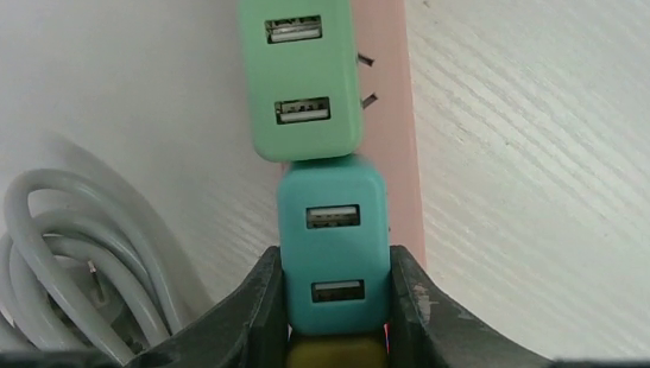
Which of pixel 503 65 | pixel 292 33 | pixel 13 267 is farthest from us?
pixel 503 65

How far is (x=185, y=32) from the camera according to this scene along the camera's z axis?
0.613 feet

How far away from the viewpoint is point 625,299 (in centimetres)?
19.3

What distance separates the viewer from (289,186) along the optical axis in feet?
0.385

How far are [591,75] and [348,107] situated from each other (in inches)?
4.64

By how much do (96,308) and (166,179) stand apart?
5.0 centimetres

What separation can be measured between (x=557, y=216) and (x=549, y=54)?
0.061m

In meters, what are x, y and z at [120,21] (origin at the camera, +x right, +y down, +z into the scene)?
(-0.073, -0.058, 0.187)

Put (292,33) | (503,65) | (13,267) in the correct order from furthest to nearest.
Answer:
1. (503,65)
2. (13,267)
3. (292,33)

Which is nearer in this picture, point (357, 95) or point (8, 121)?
point (357, 95)

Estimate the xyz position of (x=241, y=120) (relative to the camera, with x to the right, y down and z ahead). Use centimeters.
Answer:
(-3.0, -2.3, 18.9)

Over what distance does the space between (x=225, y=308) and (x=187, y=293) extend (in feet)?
0.347

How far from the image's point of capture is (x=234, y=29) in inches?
7.33

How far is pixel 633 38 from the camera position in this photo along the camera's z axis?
183 millimetres

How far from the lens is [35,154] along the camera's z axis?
0.193m

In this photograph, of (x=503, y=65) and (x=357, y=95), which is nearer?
(x=357, y=95)

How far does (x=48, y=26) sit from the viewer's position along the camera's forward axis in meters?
0.188

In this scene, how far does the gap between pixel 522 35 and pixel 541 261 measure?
0.085 meters

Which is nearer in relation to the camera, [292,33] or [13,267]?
[292,33]

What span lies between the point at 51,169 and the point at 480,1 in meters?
0.159

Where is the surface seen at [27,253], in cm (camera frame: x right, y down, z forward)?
(-8.8, 2.1, 15.5)

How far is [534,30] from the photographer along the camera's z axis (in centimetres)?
18.3

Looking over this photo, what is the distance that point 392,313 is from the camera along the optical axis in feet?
0.359
